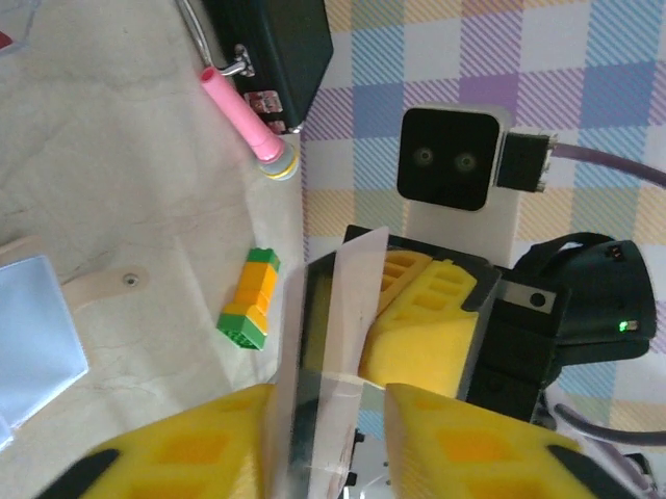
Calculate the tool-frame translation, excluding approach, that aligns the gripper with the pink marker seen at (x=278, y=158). Aligning the claw with the pink marker seen at (x=278, y=158) in the gripper's own frame takes 60 millimeters left and 47 millimeters down.
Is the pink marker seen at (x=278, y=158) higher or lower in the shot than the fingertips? The pink marker seen at (x=278, y=158) is higher in the shot.
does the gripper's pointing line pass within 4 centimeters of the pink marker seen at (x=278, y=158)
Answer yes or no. No.
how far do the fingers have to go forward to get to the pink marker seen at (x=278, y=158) Along where the gripper points, the separation between its tips and the pink marker seen at (x=278, y=158) is 439 millimeters.
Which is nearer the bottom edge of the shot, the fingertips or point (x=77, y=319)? The fingertips are closer to the bottom edge than point (x=77, y=319).
